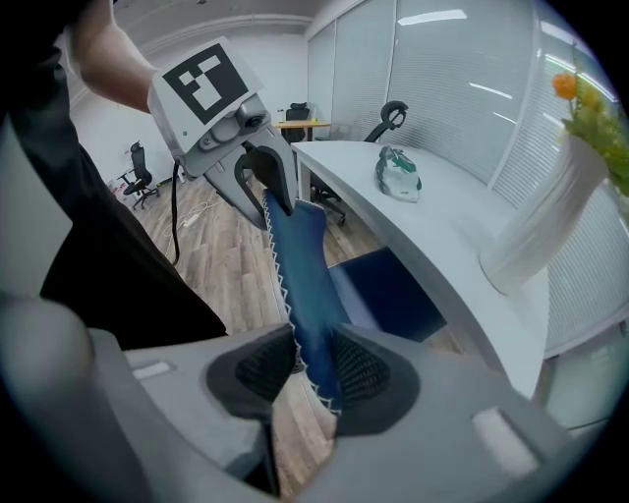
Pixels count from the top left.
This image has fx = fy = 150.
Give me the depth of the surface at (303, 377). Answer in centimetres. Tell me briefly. The distance between the lens and the surface at (303, 377) is 63.3 centimetres.
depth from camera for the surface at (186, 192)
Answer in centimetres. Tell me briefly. The surface at (186, 192) sits 186.5 centimetres from the camera.
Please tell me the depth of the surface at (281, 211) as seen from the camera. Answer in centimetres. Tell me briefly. The z-distance from the camera to the surface at (281, 211) is 17.8 centimetres.
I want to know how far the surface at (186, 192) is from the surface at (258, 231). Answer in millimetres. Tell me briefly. The 3D distance between the surface at (186, 192) and the surface at (258, 231) comes to 1905 millimetres.
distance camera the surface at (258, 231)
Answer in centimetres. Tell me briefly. The surface at (258, 231) sits 130.0 centimetres from the camera.
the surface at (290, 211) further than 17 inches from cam no
